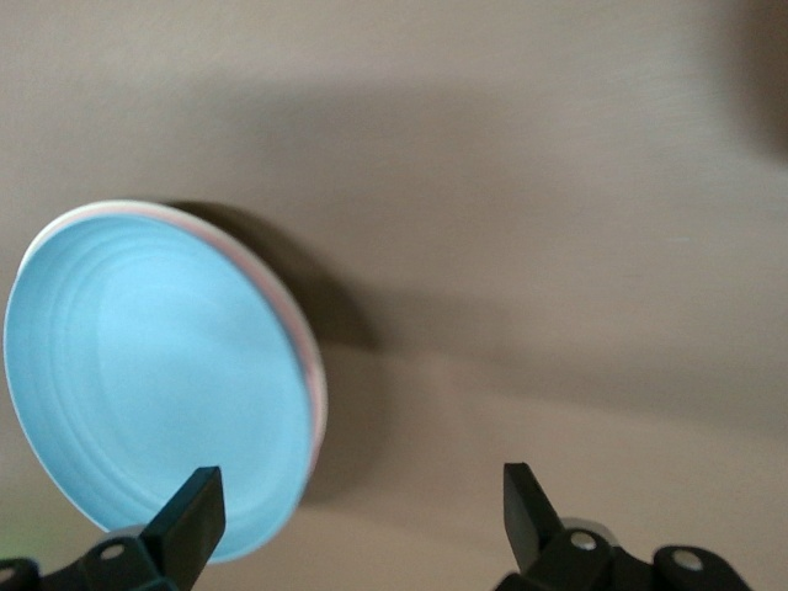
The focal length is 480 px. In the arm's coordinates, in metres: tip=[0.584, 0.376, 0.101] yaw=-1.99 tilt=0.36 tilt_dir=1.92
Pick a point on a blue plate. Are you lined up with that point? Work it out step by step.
Blue plate: at (154, 368)
Spot straight below the gripper: (423, 345)
Offset right in the image ~ -0.163 m
Offset up in the image ~ -0.029 m
Image right, in the arm's axes = (cos(yaw), sin(yaw)) = (cos(-1.99), sin(-1.99)) = (-0.407, -0.913)
Image up, in the arm's axes = (-sin(yaw), cos(yaw)) = (0.913, -0.407)
Move = offset right * image right + offset up * image up = -0.163 * (-0.407, -0.913) + (-0.029) * (0.913, -0.407) = (0.040, 0.161) m
New position = tip + move = (0.584, 0.376) + (0.040, 0.161) = (0.624, 0.537) m
Length of the move = sqrt(0.040**2 + 0.161**2) = 0.166 m
Lined up (within 0.02 m)? 0.166 >= 0.02, so no
